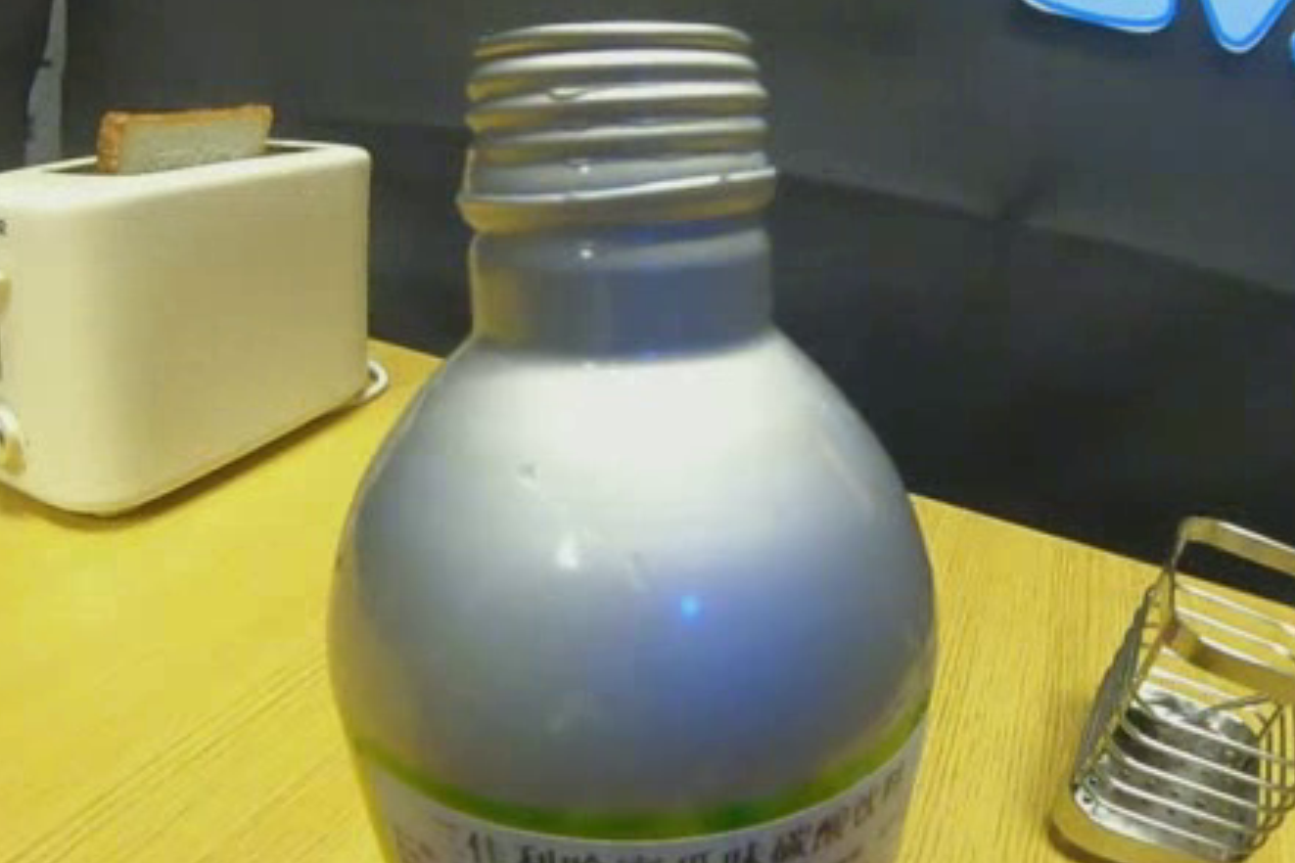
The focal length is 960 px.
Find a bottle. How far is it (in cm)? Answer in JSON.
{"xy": [626, 562], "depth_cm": 7.4}
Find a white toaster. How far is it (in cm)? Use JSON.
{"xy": [157, 292], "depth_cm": 37.2}
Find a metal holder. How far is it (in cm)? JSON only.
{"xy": [1214, 723], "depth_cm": 26.4}
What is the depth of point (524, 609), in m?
0.075
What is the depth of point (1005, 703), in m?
0.338
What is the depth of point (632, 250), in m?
0.076
